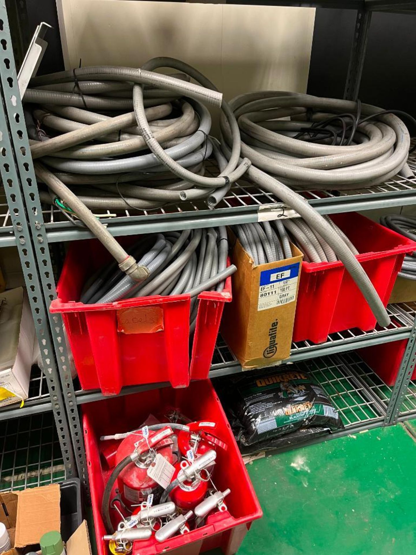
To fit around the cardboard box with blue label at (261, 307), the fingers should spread 0.2 m.
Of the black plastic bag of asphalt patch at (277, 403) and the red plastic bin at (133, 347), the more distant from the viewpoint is the black plastic bag of asphalt patch.
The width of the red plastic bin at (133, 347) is 0.4 m.
